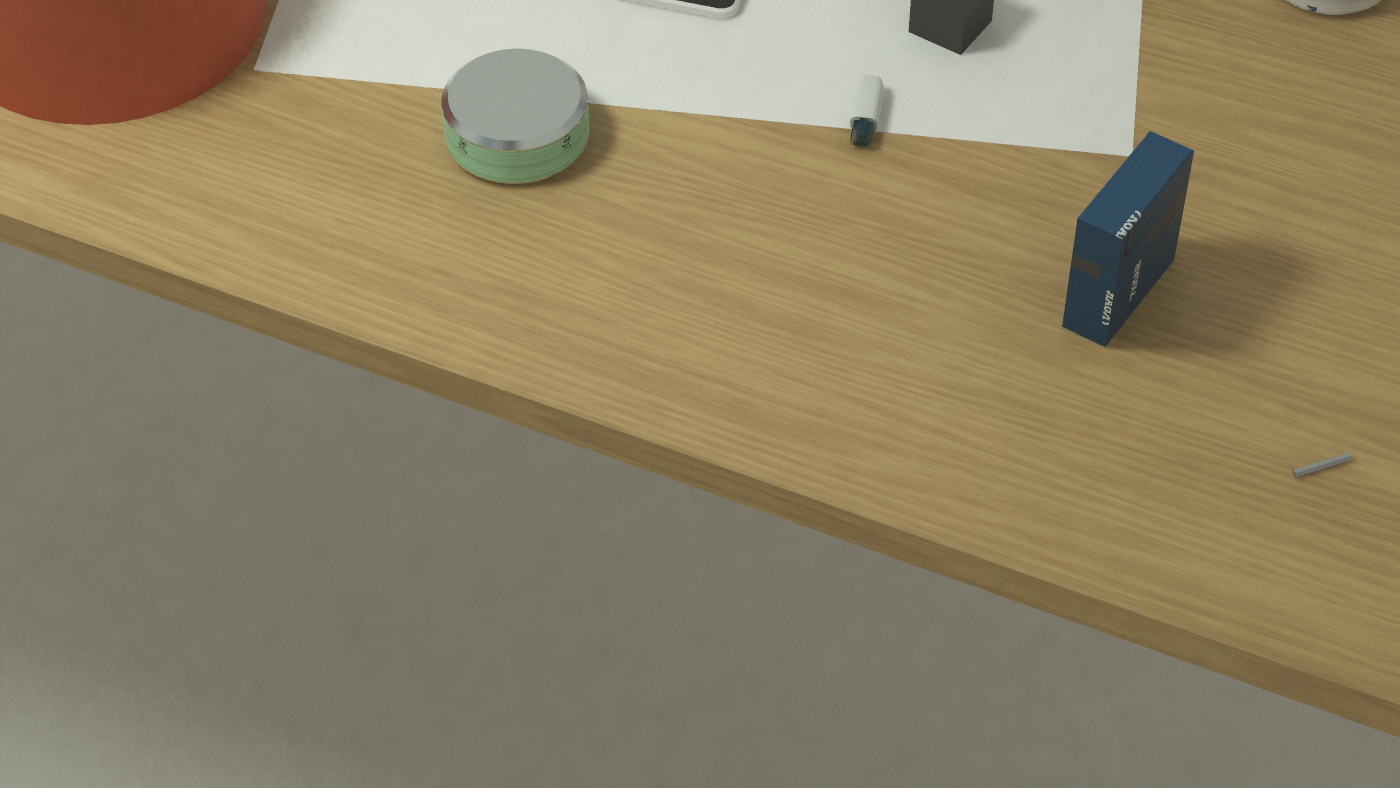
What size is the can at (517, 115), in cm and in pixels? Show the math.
Physical size: about 8.3 cm
Opposite edges: (443, 120), (588, 112)
Apparent size = sqrt((588 - 443)^2 + (120 - 112)^2) = 145 px
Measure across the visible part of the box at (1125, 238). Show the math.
Physical size: about 11.4 cm
Opposite edges: (1063, 318), (1193, 153)
Apparent size = sqrt((1193 - 1063)^2 + (318 - 153)^2) = 210 px
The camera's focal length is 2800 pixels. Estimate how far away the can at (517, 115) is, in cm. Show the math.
Depth = focal length * physical size / apparent size = 2800 * 8.3 / 145 = 160.3 cm
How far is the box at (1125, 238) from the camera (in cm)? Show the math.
Depth = focal length * physical size / apparent size = 2800 * 11.4 / 210 = 152.0 cm
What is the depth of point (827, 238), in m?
1.595
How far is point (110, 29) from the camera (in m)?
1.602
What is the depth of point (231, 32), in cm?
166.6
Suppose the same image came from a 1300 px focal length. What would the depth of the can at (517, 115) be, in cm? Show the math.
Depth = focal length * physical size / apparent size = 1300 * 8.3 / 145 = 74.4 cm
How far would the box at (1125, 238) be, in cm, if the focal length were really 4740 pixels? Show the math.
Depth = focal length * physical size / apparent size = 4740 * 11.4 / 210 = 257.3 cm
